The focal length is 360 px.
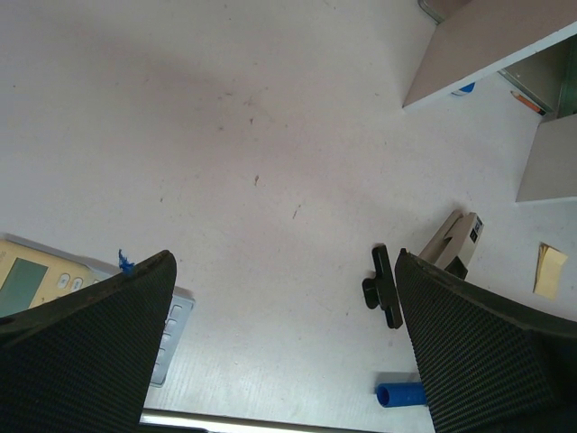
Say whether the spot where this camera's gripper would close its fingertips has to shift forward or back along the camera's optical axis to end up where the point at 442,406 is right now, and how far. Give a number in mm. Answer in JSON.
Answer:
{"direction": "back", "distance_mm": 44}

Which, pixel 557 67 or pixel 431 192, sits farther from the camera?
pixel 557 67

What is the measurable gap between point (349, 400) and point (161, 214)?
0.29 m

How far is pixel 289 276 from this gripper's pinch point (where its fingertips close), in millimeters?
237

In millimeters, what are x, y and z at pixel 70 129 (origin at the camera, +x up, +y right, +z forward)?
(76, -191, 307)

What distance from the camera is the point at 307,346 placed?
15.14 inches

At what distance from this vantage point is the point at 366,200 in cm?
42.7

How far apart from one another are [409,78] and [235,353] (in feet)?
1.31

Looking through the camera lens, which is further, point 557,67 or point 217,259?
point 557,67

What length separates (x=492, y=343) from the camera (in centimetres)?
7.9

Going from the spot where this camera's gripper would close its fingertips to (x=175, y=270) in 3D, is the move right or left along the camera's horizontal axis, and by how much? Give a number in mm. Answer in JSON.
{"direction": "left", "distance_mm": 47}

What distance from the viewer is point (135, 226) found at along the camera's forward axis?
1.060ft

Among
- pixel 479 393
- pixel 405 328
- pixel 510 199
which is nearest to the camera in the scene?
pixel 479 393

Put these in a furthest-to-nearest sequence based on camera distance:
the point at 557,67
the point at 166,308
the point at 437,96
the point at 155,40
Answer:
the point at 557,67 → the point at 437,96 → the point at 155,40 → the point at 166,308

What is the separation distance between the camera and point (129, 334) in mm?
106

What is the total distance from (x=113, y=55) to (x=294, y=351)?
13.46 inches

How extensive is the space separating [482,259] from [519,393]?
48.8 cm

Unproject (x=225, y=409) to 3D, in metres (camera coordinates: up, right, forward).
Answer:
(-0.189, -0.062, 0.346)

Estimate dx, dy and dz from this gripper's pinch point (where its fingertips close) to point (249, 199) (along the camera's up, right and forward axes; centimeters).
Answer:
(3.5, -3.9, 21.9)

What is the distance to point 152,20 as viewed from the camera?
340mm

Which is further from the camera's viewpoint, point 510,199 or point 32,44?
point 510,199

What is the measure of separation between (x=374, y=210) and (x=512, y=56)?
0.20 meters

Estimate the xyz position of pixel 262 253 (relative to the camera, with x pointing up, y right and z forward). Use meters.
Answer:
(-0.038, -0.027, 0.371)

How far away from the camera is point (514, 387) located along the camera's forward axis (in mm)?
72

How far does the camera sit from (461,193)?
19.36 inches

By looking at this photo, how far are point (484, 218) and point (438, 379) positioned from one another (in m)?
0.47

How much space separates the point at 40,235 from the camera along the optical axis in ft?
0.96
